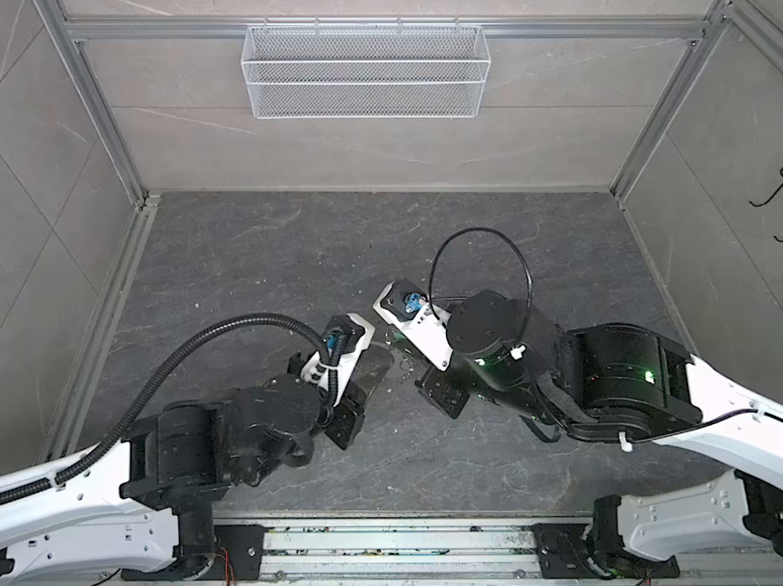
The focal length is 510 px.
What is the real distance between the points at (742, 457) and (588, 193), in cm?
95.3
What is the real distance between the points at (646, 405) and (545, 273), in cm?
76.8
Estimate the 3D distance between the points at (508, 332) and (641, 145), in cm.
97.8
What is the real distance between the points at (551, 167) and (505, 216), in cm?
16.9
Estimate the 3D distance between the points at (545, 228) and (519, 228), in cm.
5.8
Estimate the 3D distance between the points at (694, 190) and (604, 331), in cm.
80.2
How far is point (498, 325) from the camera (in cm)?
38.0
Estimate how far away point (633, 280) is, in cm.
108.4
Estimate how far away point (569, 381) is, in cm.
39.3
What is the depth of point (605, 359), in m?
0.389
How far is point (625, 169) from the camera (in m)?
1.211
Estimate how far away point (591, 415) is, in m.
0.375
